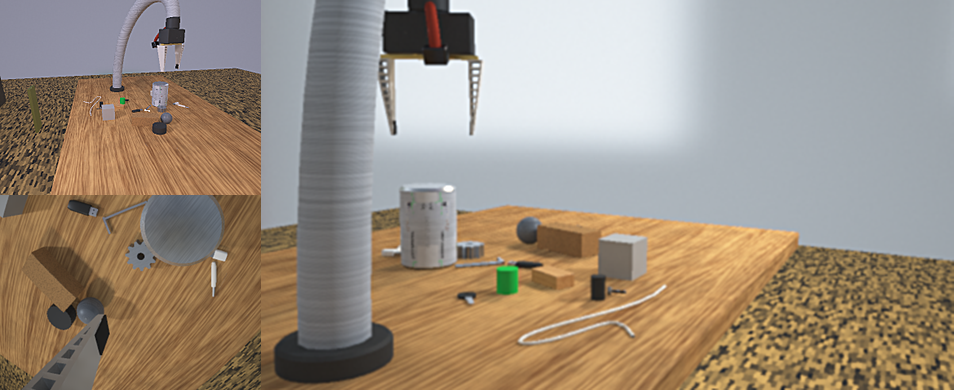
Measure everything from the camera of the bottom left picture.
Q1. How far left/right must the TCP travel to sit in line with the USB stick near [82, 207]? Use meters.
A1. With respect to the gripper tips, the lateral displacement of the USB stick near [82, 207] is 0.131 m to the left.

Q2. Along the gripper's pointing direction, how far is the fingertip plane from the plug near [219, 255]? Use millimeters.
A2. The remaining forward travel before the fingers are even with the plug near [219, 255] is 167 mm.

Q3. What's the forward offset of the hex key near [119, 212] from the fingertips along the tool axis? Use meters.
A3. To be level with the hex key near [119, 212], the gripper must still advance 0.172 m.

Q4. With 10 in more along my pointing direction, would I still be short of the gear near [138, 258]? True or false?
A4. false

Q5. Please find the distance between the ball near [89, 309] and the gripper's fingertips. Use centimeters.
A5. Straight-line range from the fingertips to the ball near [89, 309]: 20.4 cm.

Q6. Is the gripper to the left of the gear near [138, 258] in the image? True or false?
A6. false

